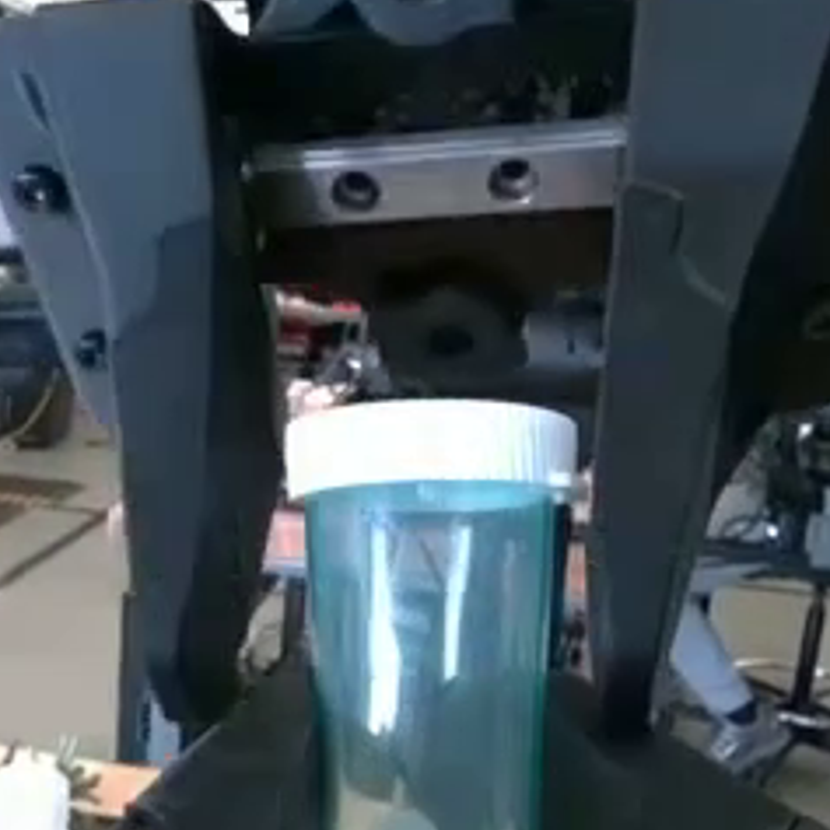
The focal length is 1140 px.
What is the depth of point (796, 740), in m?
2.844
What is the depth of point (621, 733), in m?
0.091
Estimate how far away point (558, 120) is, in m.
0.133
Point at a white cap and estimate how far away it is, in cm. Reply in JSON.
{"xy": [415, 439], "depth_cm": 9.8}
